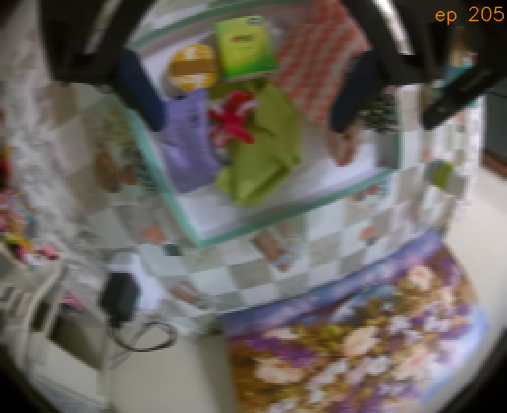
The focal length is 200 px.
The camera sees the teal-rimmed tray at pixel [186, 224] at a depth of 8.0 inches.
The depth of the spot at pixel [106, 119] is 6.7 inches.
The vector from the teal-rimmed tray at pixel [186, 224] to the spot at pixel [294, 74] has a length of 7.5 inches.
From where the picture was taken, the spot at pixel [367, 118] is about 6.5 inches away.
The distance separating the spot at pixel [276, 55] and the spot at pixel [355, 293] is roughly 16.6 inches.
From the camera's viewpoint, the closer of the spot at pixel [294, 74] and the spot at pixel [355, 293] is the spot at pixel [294, 74].
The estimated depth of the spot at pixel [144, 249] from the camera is 9.7 inches.
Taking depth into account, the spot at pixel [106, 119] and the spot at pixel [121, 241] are 6.9 inches apart.
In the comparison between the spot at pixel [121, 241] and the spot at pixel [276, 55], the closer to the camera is the spot at pixel [276, 55].
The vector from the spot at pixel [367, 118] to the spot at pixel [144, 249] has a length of 13.1 inches.
